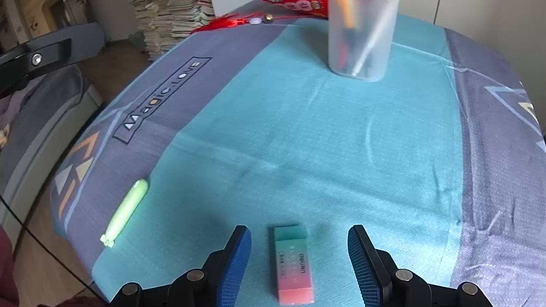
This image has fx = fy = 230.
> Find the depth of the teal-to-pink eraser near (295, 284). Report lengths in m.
Estimated at 0.120 metres.
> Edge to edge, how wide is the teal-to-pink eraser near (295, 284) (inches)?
0.8 inches
